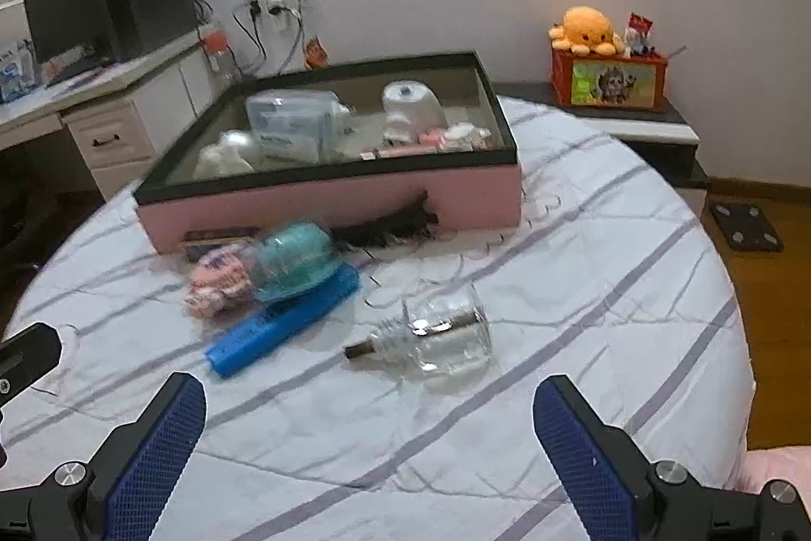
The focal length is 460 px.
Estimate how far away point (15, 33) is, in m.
1.534
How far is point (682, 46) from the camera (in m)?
1.089
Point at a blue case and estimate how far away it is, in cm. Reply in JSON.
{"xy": [283, 320], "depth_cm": 25.4}
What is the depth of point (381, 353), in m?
0.227
